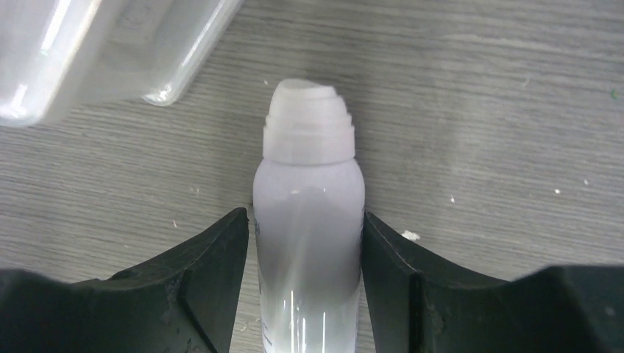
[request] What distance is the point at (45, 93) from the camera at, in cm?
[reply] It's roughly 7.1 cm from the lens.
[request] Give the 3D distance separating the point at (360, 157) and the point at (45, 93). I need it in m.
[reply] Roughly 0.110 m in a straight line.
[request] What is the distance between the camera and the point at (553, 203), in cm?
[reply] Roughly 14.2 cm.
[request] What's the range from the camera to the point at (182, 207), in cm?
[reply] Depth: 15.8 cm.
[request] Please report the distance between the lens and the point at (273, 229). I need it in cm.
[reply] I'd say 12.4 cm.
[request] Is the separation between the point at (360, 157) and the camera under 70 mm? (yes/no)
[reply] no
